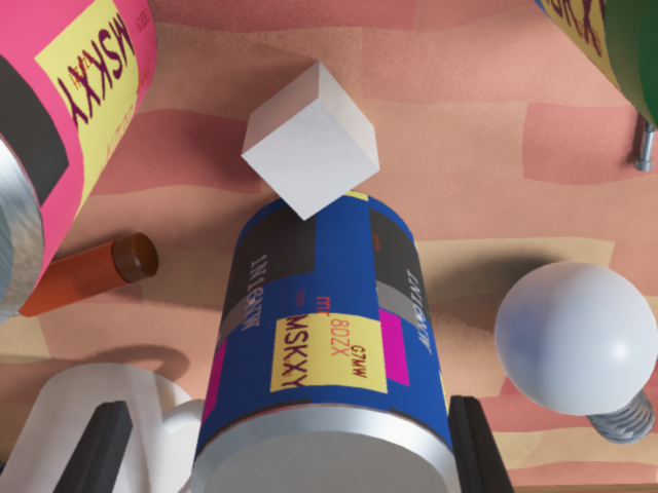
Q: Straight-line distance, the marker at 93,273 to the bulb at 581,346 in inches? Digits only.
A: 7.1
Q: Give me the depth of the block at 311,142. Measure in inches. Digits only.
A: 7.6
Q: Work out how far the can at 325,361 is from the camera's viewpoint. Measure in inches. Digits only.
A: 6.4
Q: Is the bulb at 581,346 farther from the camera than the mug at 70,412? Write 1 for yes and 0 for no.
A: 0
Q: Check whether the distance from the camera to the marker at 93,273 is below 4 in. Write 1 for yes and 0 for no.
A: 0
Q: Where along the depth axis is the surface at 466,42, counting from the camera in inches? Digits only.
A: 8.1
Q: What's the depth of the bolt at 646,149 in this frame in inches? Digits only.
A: 8.8
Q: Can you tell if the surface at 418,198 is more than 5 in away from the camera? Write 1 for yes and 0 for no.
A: 1
